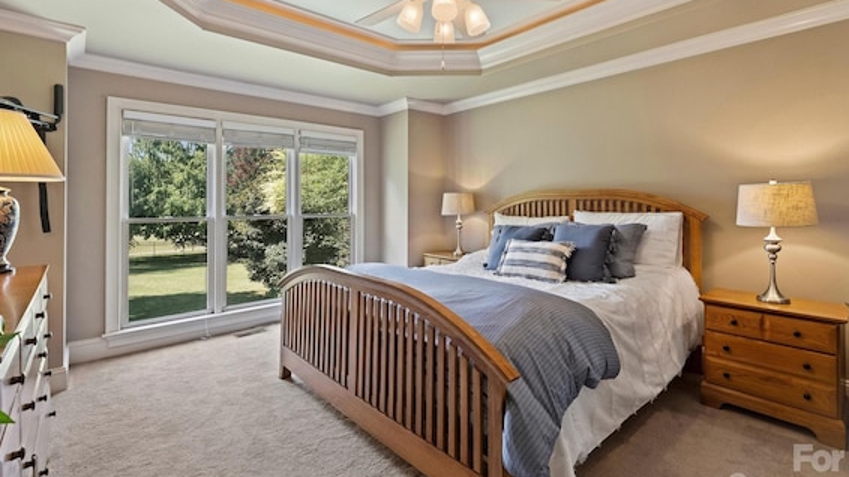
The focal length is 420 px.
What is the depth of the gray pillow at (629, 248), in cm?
296.8
